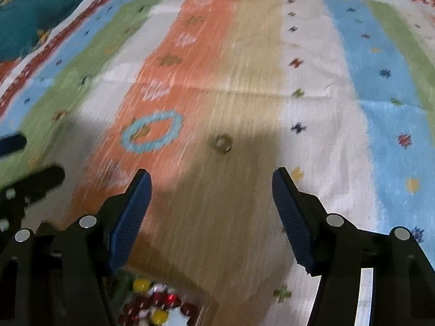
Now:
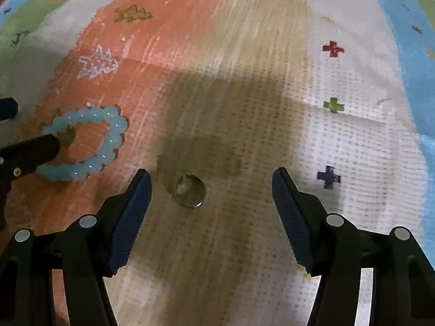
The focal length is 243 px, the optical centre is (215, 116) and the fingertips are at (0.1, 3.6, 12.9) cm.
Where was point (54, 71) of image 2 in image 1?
[124, 97]
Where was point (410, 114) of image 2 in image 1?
[353, 90]
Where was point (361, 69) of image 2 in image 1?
[316, 71]
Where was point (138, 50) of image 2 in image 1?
[180, 80]
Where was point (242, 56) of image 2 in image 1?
[242, 76]
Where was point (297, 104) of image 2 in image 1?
[274, 97]
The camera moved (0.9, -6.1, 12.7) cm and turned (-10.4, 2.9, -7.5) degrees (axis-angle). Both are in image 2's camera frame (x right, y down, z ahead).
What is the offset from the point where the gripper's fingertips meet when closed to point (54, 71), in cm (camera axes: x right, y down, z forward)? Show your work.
Match in image 1: (124, 97)
Lens distortion: too large to triangulate
Depth by eye ≈ 18.1 cm
Right of the camera ≈ -14.6 cm
Down from the camera ≈ -4.0 cm
Offset = (right, down, depth) - fingertips = (-14.6, -4.0, 18.1) - (0.1, 3.6, 12.9) = (-14.7, -7.6, 5.2) cm
Between the fingers? no
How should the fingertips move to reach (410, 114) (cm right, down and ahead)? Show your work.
Match in image 1: (353, 90)
Lens distortion: too large to triangulate
Depth by eye ≈ 15.7 cm
Right of the camera ≈ 16.7 cm
Down from the camera ≈ -0.1 cm
Offset = (right, down, depth) - fingertips = (16.7, -0.1, 15.7) - (0.1, 3.6, 12.9) = (16.6, -3.7, 2.8) cm
Between the fingers? no
